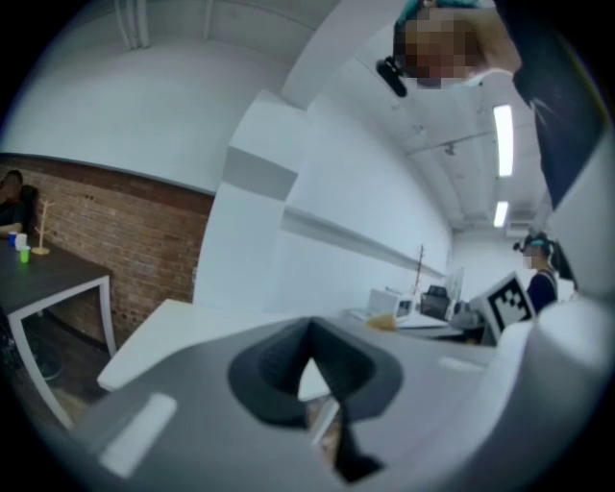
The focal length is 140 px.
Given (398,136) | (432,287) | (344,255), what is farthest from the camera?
(432,287)

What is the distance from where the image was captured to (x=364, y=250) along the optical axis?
1.513 m

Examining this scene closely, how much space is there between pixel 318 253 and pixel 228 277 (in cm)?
73.3

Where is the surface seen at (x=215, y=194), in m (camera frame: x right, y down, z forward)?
(-0.569, -0.320, 0.771)

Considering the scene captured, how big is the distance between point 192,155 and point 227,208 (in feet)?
1.374

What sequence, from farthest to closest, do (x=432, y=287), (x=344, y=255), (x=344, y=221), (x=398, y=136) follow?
1. (x=432, y=287)
2. (x=398, y=136)
3. (x=344, y=255)
4. (x=344, y=221)

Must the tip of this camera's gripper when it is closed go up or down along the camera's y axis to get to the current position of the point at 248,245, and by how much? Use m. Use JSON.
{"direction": "up", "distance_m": 0.060}

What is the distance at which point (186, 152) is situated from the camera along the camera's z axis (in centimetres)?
61.8

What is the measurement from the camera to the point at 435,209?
97.92 inches

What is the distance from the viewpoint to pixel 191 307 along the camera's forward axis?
61.0 centimetres

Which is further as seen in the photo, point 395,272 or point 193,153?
point 395,272

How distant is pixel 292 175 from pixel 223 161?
44.6 centimetres

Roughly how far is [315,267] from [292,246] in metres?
0.278

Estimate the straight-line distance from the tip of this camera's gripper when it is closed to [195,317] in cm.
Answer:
74.6

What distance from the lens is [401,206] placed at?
164.0 cm

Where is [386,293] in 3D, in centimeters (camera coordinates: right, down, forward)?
(67.1, 40.4, 112.1)

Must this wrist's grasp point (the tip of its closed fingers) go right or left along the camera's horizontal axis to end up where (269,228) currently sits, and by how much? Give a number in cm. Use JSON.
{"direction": "left", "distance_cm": 24.1}

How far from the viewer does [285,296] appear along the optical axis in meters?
1.094

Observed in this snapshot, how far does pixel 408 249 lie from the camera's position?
68.95 inches

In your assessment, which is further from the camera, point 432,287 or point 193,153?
point 432,287

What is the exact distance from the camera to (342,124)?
3.842 feet

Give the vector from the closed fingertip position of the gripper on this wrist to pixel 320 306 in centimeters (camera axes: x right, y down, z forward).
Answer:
(10.1, 48.8, 114.6)

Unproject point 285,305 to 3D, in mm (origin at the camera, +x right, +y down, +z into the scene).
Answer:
(-180, 467, 1098)

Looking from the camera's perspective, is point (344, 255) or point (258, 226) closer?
point (258, 226)

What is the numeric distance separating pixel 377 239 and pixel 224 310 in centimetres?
141.4

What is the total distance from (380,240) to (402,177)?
1103 mm

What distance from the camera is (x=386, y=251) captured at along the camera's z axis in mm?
1717
